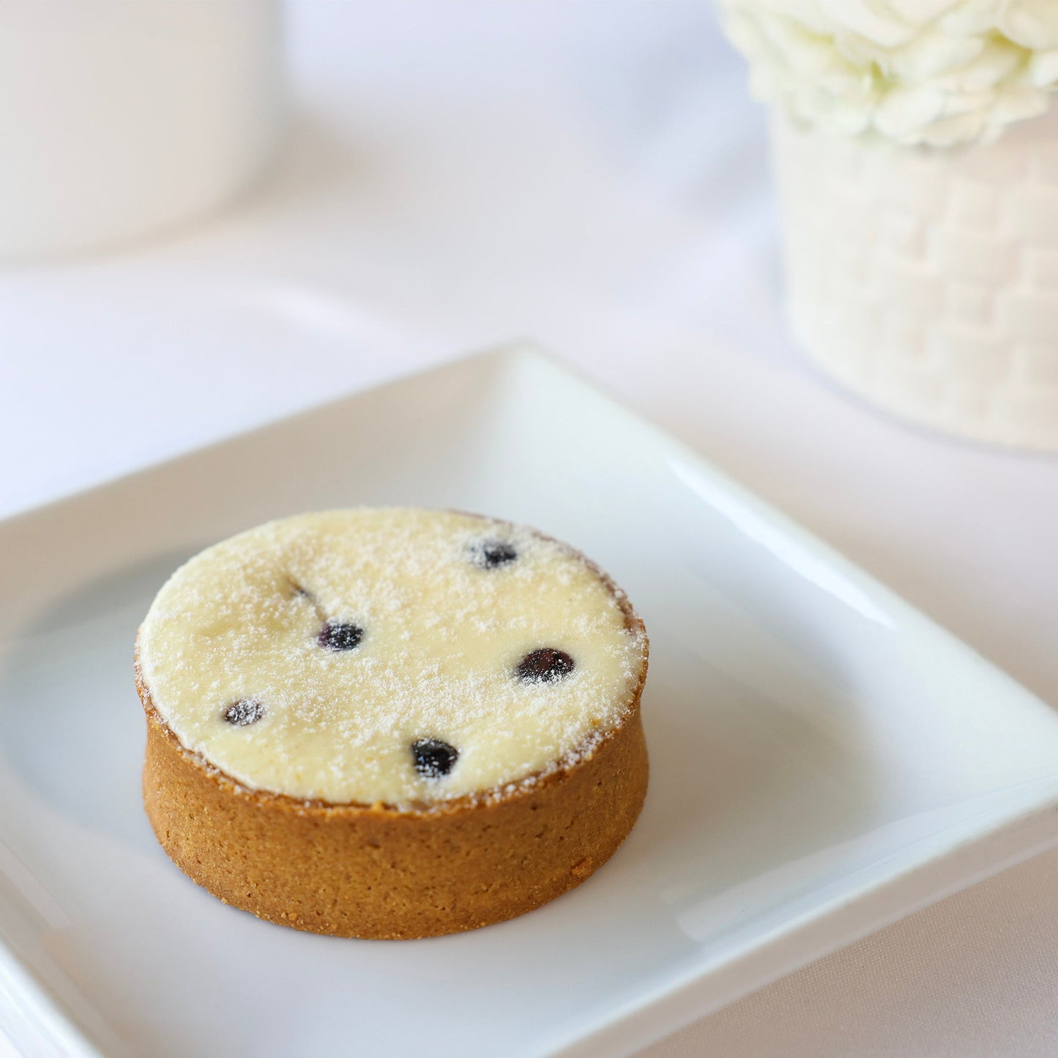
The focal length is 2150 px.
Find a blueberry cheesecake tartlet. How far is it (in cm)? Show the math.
Pixel: (389, 720)
Endpoints: (148, 720), (639, 720)
Size in pixels = 639 - 148 = 491 px
Physical size: about 7.8 cm
Depth = focal length * physical size / size in pixels = 2150 * 7.8 / 491 = 34.2 cm
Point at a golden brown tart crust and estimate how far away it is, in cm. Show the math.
Pixel: (390, 840)
Endpoints: (162, 844), (627, 832)
Size in pixels = sqrt((627 - 162)^2 + (844 - 832)^2) = 465 px
Physical size: about 7.3 cm
Depth = focal length * physical size / size in pixels = 2150 * 7.3 / 465 = 33.8 cm
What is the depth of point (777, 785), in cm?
35.9
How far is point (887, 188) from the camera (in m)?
0.434
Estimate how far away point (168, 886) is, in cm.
34.5
